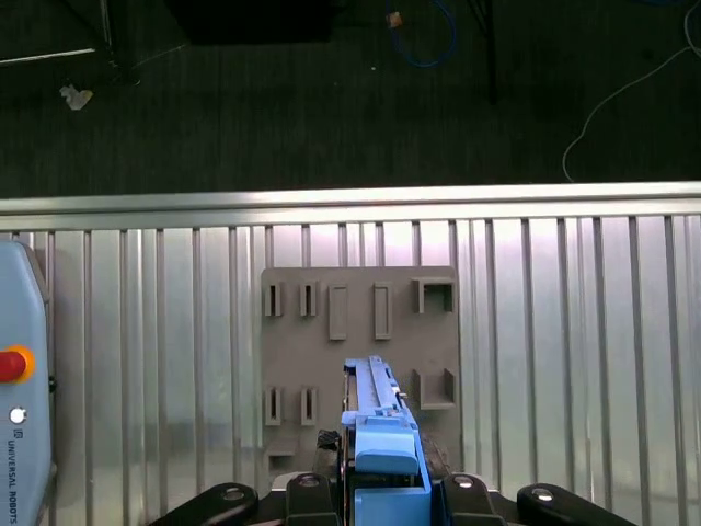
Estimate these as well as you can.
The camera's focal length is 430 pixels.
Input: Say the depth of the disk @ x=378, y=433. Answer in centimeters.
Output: 12
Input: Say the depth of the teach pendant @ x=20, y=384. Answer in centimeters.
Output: 42
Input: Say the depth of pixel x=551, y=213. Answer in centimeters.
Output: 47
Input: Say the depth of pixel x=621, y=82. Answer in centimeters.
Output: 130
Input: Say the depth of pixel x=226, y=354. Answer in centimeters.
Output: 46
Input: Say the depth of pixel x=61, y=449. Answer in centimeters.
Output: 46
